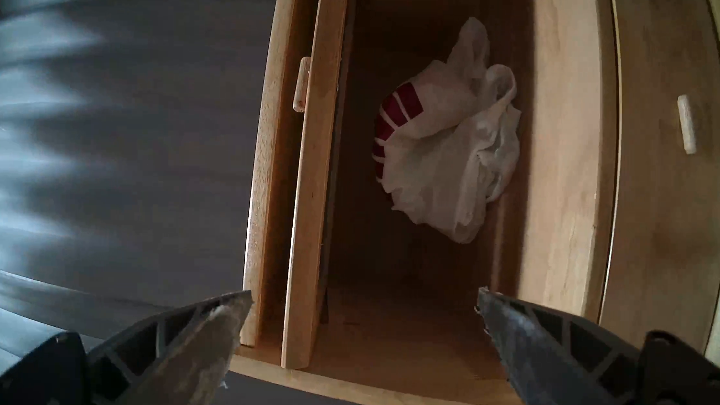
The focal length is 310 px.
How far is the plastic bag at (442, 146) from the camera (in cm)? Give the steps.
Physical span ≈ 15.7 cm
Edge pixels: (403, 211), (492, 66)
Span in pixels = √((492 - 403)² + (211 - 66)²) = 170 px
Distance = focal length · physical span / span in pixels = 310 · 15.7 / 170 = 28.6 cm
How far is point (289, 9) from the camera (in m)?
0.216
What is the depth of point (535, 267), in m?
0.216
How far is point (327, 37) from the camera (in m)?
0.194
